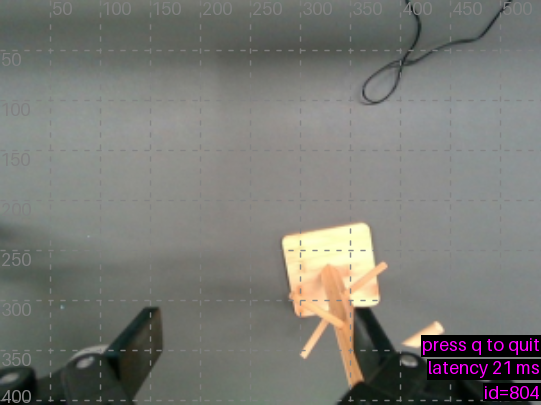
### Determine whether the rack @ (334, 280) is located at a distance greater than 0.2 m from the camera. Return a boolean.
True

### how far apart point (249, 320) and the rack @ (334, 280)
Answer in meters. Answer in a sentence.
The direct distance between point (249, 320) and the rack @ (334, 280) works out to 0.211 m.

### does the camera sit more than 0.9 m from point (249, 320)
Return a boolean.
False

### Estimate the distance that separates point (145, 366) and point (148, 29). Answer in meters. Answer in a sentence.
Between point (145, 366) and point (148, 29), the distance is 0.595 m.

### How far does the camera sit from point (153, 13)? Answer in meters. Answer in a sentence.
From the lens, point (153, 13) is about 0.562 m away.

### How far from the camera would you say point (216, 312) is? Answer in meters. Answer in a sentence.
The range from the camera to point (216, 312) is 0.639 m.

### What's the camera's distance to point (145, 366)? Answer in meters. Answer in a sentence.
From the viewpoint of this photo, point (145, 366) is 0.132 m away.

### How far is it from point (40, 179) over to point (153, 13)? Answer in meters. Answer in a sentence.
The distance separating point (40, 179) and point (153, 13) is roughly 0.371 m.

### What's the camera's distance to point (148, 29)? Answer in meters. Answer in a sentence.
Point (148, 29) is at a depth of 0.566 m.

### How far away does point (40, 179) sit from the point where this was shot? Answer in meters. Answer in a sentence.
In camera coordinates, point (40, 179) has a depth of 0.611 m.

